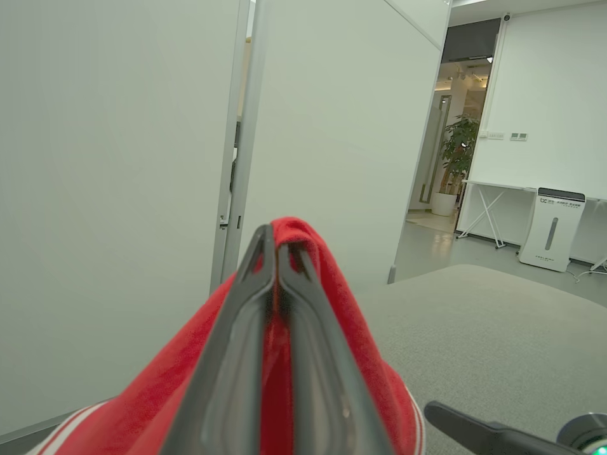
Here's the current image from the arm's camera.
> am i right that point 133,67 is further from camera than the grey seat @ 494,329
no
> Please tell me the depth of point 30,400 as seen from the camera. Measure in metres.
0.527 m
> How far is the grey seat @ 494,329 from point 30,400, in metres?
0.929 m
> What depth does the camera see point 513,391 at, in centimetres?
48.7 cm
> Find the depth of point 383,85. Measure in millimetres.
1092 mm
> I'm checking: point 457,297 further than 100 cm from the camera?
no
